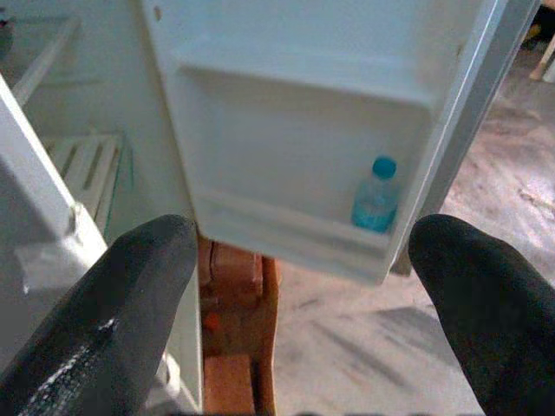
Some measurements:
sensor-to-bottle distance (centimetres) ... 46.7
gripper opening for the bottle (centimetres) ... 5.2
